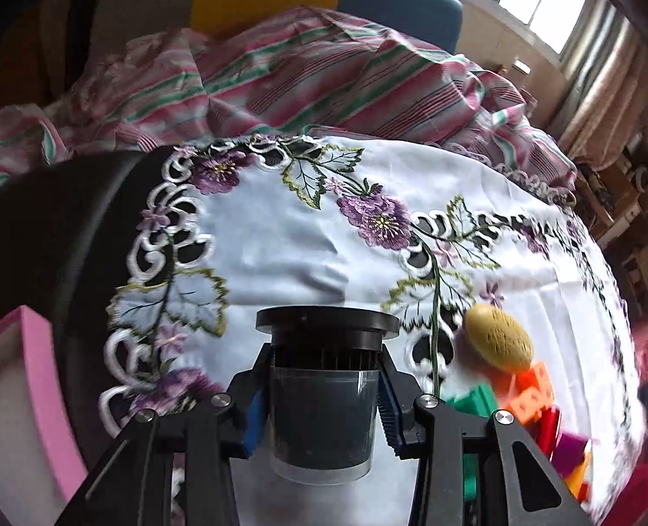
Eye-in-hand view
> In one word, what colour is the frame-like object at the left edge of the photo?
Pink
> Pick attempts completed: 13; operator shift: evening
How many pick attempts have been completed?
13 pick attempts
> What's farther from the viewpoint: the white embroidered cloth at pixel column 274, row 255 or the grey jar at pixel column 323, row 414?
The white embroidered cloth
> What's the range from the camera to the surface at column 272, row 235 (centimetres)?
Approx. 17.9cm
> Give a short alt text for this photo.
Robot gripper at a black-lidded jar on floral embroidered cloth
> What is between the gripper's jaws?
a clear container with a black lid
